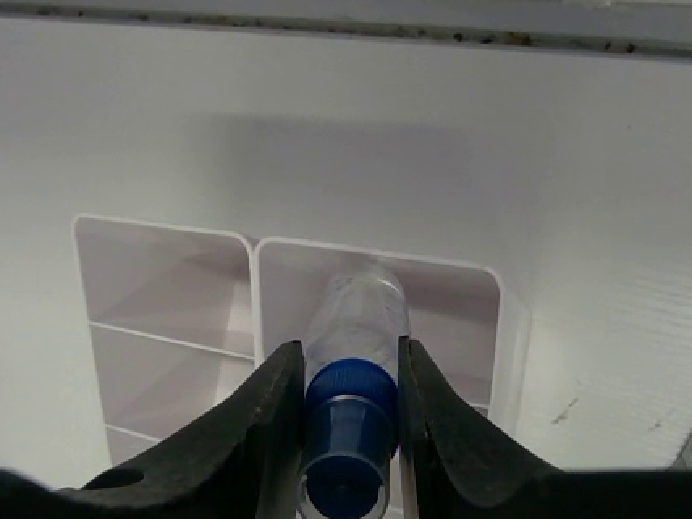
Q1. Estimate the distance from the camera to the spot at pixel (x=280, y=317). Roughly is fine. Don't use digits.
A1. Ten inches.

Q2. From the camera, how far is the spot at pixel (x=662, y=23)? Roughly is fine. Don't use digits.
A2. Thirteen inches.

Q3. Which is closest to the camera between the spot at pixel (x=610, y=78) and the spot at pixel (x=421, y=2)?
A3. The spot at pixel (x=610, y=78).

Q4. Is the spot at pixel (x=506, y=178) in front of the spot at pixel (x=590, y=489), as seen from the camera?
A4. No.

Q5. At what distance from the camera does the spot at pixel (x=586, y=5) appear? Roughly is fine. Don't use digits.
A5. Fourteen inches.

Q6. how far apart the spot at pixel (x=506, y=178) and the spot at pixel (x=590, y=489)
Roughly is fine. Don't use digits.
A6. Thirteen inches.

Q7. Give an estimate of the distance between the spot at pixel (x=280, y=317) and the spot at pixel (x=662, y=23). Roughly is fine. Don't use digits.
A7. Ten inches.

